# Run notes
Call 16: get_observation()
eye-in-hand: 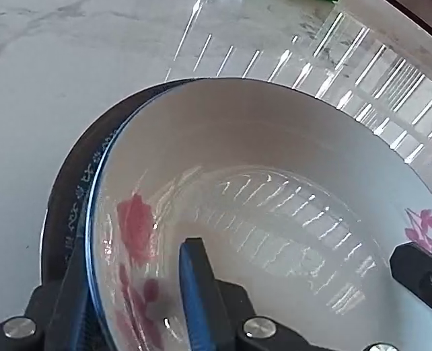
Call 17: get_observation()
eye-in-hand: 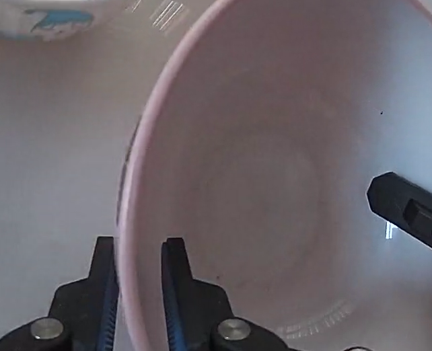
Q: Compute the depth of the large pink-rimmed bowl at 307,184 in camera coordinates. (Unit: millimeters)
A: 181 millimeters.
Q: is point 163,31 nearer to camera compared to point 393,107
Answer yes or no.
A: No.
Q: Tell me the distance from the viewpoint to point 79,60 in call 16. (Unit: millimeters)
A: 217 millimeters.
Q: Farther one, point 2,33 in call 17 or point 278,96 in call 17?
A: Point 278,96 in call 17.
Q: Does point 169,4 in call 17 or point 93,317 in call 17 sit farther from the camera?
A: Point 169,4 in call 17.
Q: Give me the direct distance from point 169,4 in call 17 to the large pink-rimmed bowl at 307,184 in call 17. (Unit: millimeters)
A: 119 millimeters.
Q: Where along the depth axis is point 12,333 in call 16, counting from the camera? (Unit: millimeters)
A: 71 millimeters.
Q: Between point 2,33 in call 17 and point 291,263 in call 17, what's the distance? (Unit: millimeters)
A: 153 millimeters.
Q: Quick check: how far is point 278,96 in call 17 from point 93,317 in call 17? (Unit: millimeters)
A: 109 millimeters.
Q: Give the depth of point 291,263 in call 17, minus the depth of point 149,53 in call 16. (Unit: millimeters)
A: -64 millimeters.
